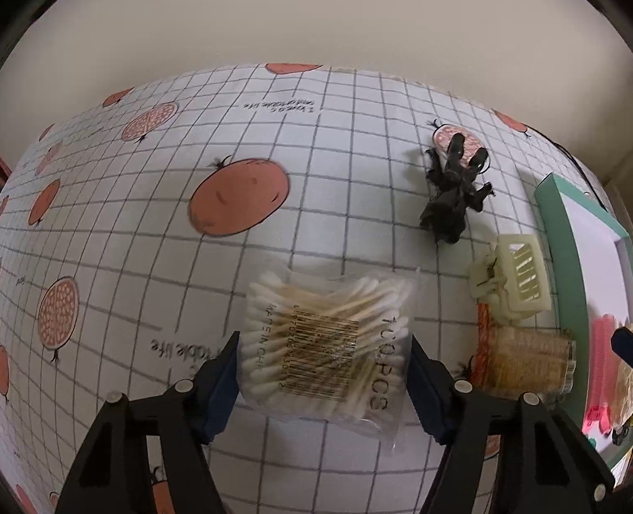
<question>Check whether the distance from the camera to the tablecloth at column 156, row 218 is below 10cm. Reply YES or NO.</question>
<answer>NO</answer>
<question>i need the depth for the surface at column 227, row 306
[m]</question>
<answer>0.129m</answer>
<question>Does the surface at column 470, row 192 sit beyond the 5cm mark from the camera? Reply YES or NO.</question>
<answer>YES</answer>
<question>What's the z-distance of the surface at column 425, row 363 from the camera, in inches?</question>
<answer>3.3in</answer>
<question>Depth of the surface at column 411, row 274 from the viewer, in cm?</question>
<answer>13.9cm</answer>
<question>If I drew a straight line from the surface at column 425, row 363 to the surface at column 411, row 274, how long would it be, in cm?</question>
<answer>6.4cm</answer>
